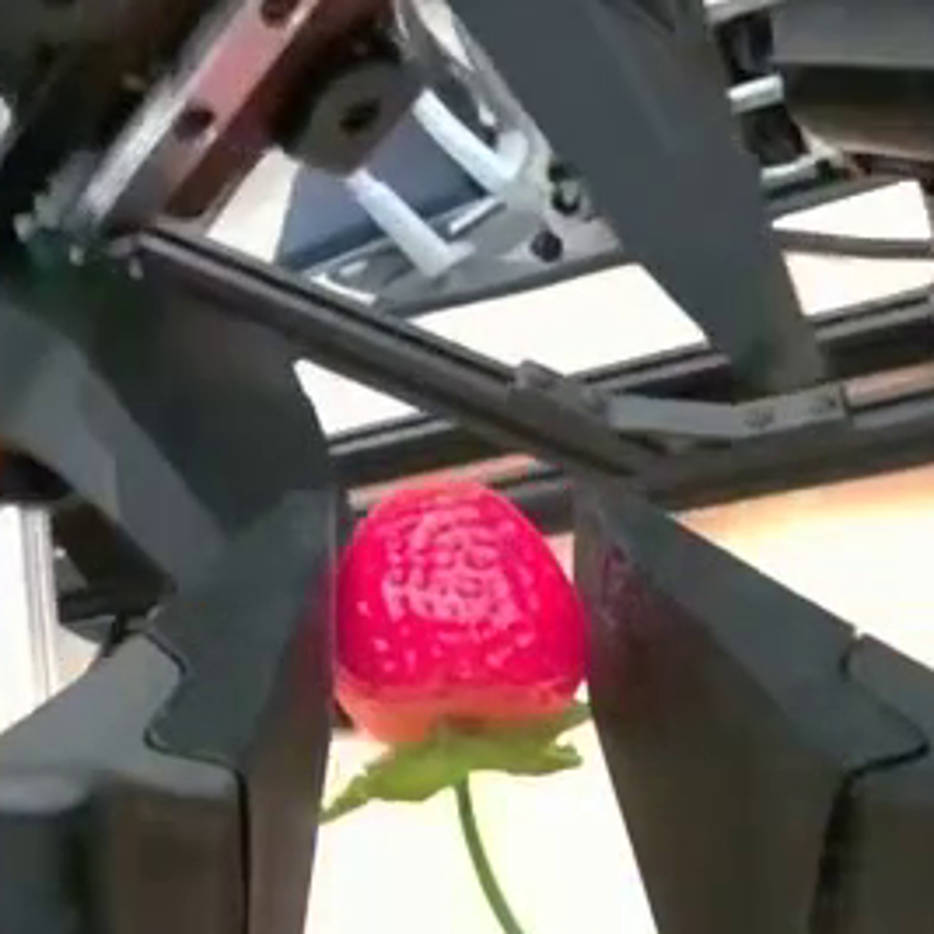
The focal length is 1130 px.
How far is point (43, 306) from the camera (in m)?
0.14
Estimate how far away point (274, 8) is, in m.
0.15
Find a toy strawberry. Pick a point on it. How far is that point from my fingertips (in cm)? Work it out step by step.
Where the fingertips would meet: pixel (453, 535), depth ≈ 10.9 cm
Toy strawberry: pixel (460, 669), depth ≈ 9.9 cm
Forward = object depth − fingertip depth = 9.9 − 10.9 = -1.0 cm
Right of the fingertips ≈ 0.0 cm
Down from the fingertips ≈ 1.0 cm
Distance = √(forward² + right² + down²) = √((-1.0)² + 0.0² + 1.0²) = 1.4 cm
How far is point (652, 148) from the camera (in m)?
0.10
